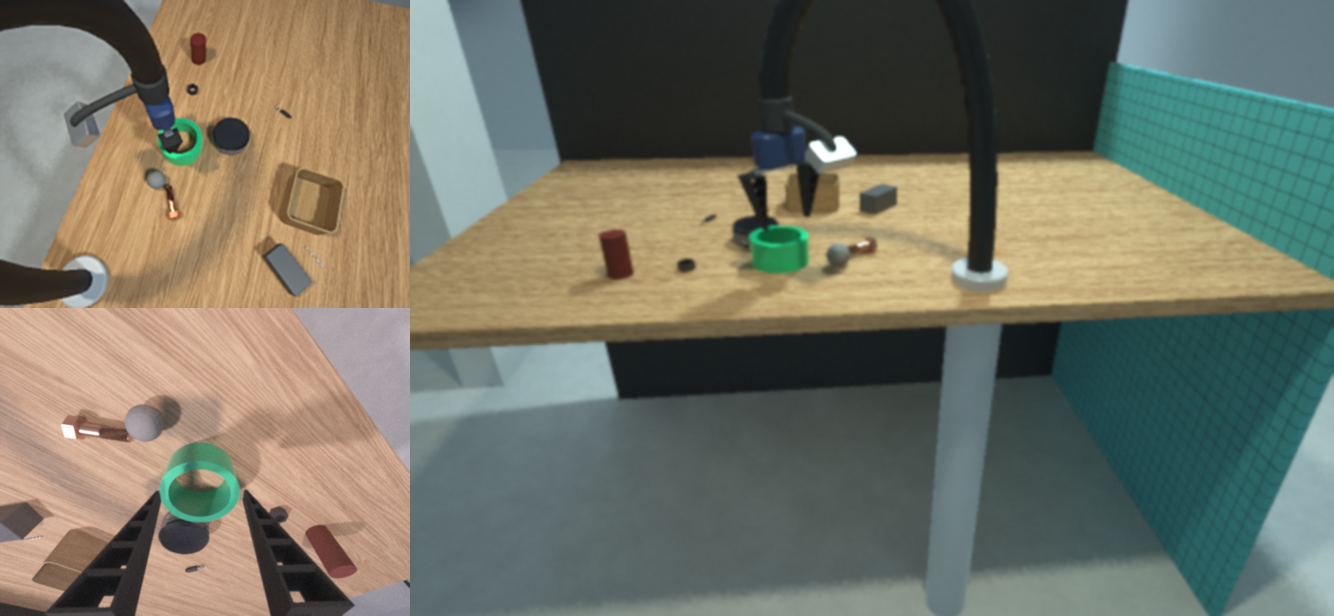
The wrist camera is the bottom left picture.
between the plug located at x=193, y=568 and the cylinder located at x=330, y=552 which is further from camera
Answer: The plug.
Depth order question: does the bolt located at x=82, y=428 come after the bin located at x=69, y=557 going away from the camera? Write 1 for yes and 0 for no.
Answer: 0
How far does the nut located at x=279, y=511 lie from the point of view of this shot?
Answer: 26.5 cm.
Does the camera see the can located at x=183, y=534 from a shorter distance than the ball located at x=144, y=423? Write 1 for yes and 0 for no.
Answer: 0
